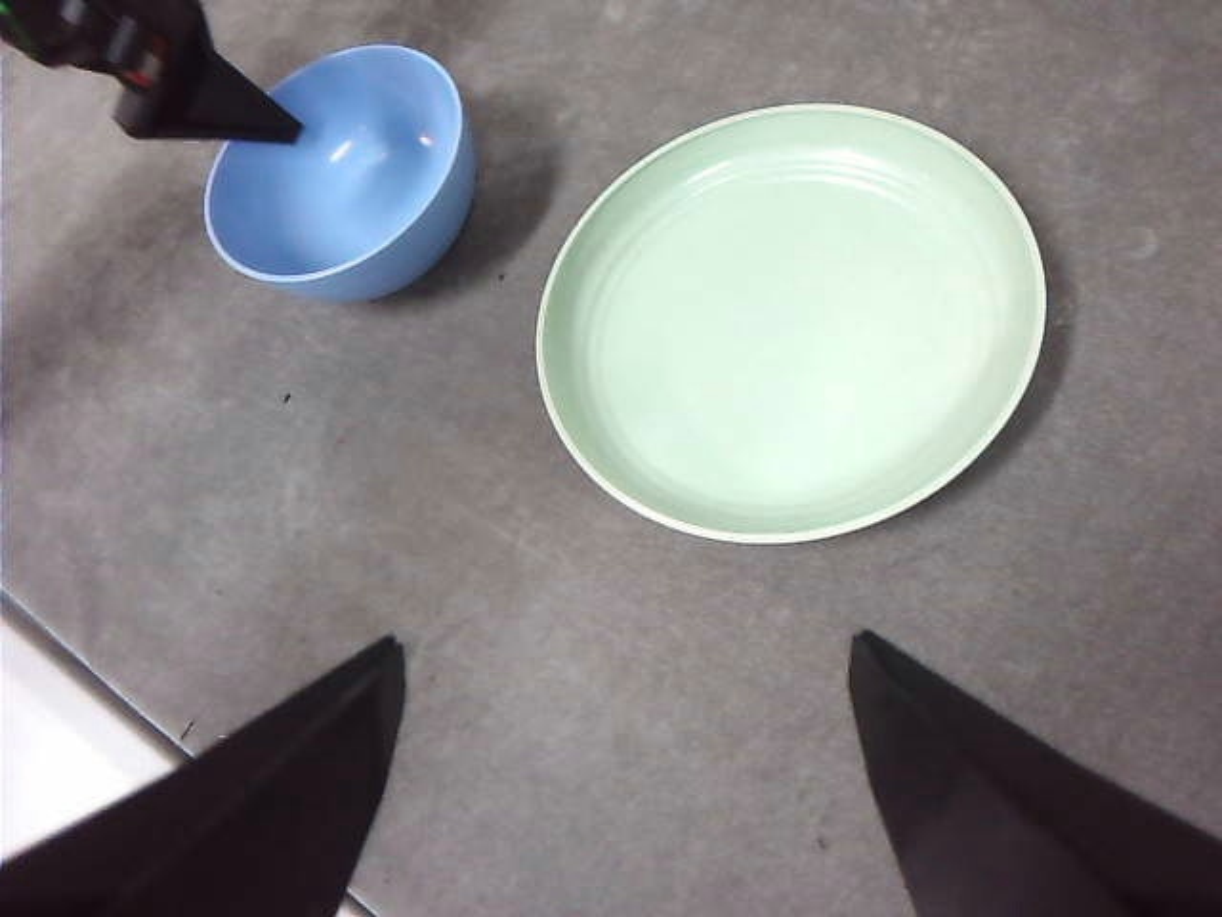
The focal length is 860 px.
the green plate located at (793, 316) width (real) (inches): 8
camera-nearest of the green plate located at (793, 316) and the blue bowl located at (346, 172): green plate
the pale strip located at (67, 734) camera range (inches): 15
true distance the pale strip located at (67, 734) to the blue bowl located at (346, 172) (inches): 12
